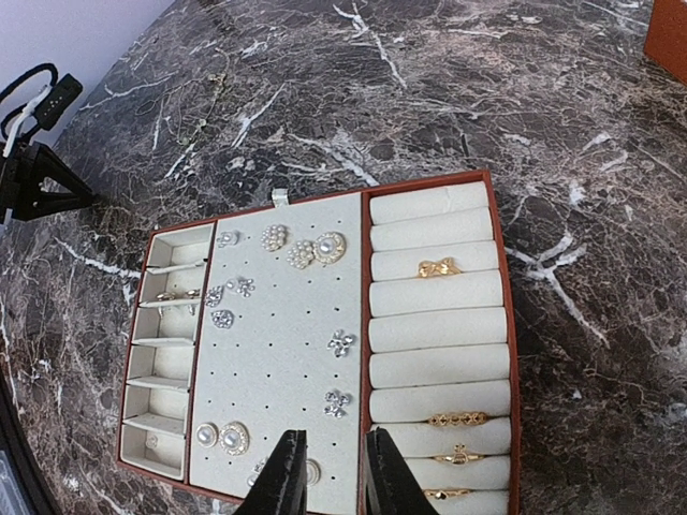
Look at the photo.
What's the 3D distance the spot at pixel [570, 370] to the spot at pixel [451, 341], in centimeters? Roughly 5.9 centimeters in a straight line.
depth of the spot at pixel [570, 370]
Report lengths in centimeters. Close to 13.2 centimeters.
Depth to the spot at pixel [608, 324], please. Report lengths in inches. The depth is 5.2 inches.
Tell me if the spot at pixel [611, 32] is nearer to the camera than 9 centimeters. No.
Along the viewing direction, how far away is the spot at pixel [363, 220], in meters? About 0.173 meters.
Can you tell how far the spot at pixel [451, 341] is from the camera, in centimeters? Close to 13.9 centimeters.
